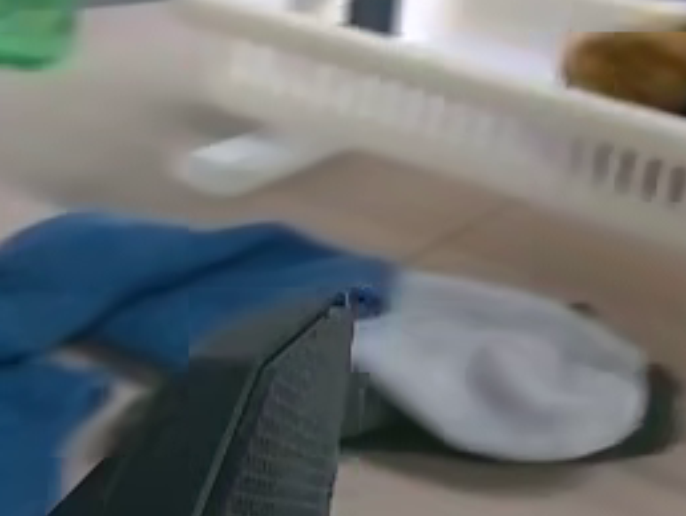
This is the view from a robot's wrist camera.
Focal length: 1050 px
depth of the surface at (647, 232) = 36.0 cm
farthest of the surface at (490, 1) and the surface at (503, 477) = the surface at (490, 1)
sensor-to-surface at (671, 363) distance = 38.9 cm
the surface at (17, 78) or the surface at (620, 440) nearer camera = the surface at (620, 440)
viewer distance to the surface at (46, 41) = 64.2 cm
